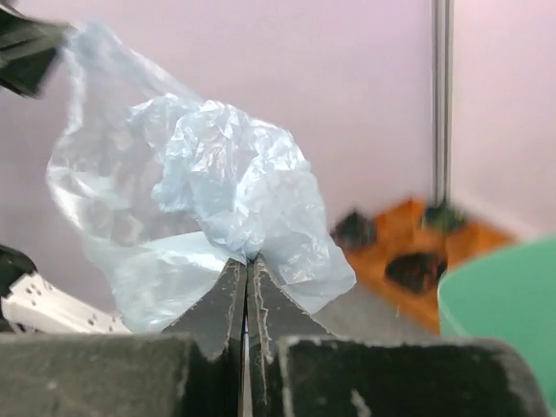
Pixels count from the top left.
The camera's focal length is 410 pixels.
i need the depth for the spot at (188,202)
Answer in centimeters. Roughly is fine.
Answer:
Along the camera's viewing axis, the spot at (188,202) is 14 centimeters out.
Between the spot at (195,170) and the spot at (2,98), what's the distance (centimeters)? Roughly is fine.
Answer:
A string stretched from the spot at (195,170) to the spot at (2,98) would measure 67 centimeters.
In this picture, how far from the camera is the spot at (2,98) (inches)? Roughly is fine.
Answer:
The distance between the lens and the spot at (2,98) is 25 inches.
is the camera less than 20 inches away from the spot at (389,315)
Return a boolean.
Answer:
False
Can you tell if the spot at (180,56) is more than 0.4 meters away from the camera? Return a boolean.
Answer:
True
